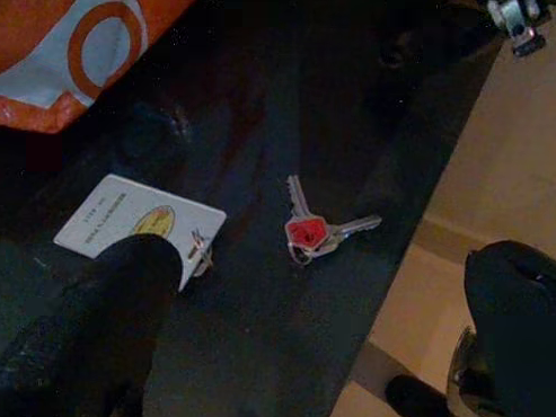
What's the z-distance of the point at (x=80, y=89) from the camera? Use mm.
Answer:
~291 mm.
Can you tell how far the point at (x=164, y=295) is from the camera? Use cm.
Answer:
~9 cm.
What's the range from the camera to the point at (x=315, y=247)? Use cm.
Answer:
~24 cm.
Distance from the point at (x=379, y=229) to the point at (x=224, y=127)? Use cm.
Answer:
~12 cm.
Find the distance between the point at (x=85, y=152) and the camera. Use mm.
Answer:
~291 mm.
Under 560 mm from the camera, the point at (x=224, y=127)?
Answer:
Yep.
